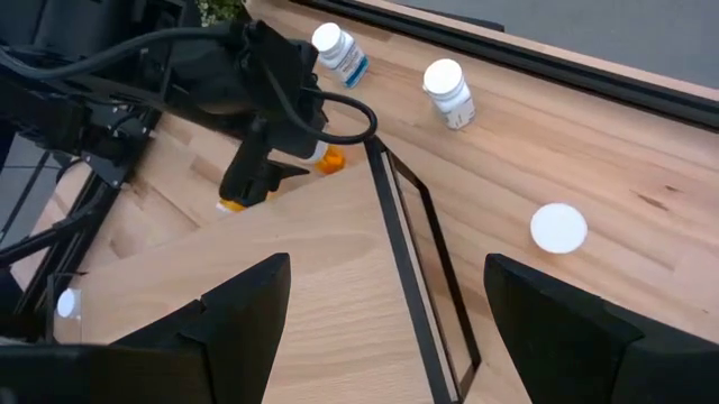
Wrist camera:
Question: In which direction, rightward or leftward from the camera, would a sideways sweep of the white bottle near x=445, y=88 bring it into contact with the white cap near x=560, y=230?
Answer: Rightward

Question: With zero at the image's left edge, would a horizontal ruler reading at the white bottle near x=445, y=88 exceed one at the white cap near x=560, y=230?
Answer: No

